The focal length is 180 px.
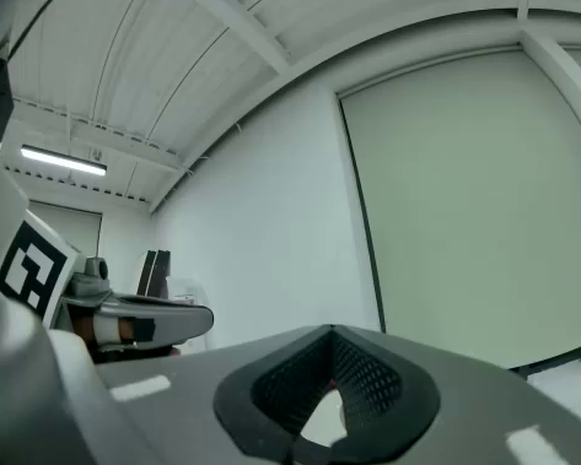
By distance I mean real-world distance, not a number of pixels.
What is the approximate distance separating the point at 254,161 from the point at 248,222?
49.8cm

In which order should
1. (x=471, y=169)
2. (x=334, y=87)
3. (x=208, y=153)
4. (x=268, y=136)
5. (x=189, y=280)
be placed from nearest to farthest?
(x=471, y=169) → (x=334, y=87) → (x=268, y=136) → (x=189, y=280) → (x=208, y=153)

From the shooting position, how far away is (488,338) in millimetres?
475

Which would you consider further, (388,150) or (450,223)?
(388,150)

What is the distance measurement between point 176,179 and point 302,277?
242.6 centimetres

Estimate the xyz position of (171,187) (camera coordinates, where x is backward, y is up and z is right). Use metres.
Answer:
(-2.641, 0.668, -1.814)

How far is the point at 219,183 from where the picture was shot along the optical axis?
5.831 feet

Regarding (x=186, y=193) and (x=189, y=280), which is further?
(x=186, y=193)

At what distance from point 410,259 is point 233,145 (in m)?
1.785

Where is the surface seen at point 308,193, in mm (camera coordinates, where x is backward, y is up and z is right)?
(-1060, 230, 103)

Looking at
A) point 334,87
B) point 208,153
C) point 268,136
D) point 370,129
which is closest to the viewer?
point 370,129

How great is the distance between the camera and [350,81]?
106.8 centimetres

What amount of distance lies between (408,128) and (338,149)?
0.441m

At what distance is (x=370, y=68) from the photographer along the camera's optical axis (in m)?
0.938

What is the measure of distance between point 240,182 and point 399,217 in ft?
4.116

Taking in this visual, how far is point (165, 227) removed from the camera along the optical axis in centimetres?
281.6

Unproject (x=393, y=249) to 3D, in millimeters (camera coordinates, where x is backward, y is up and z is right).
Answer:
(-848, -90, 528)

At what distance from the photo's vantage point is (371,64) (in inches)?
35.90

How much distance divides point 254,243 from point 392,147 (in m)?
1.077

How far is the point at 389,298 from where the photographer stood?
83.3 cm

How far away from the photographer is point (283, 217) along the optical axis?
1.163 m

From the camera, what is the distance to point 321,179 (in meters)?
1.018

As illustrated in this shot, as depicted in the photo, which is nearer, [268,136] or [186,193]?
[268,136]
